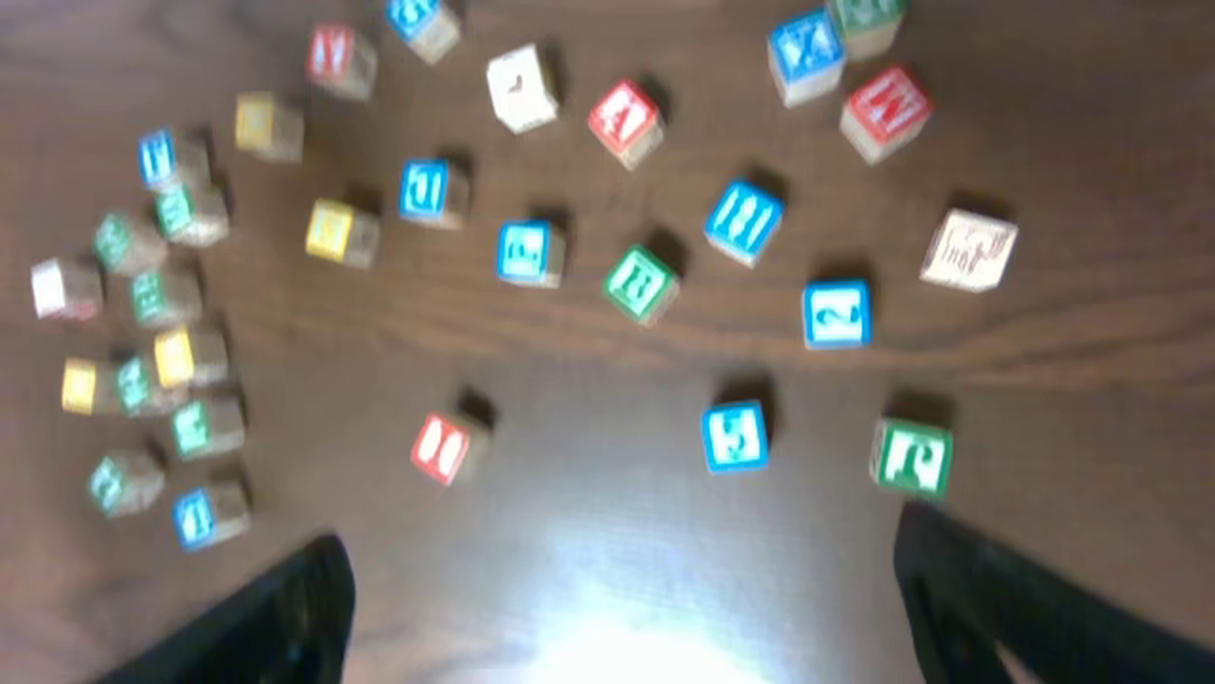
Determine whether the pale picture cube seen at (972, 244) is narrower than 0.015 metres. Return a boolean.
false
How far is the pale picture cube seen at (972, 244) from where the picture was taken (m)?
approximately 0.291 metres
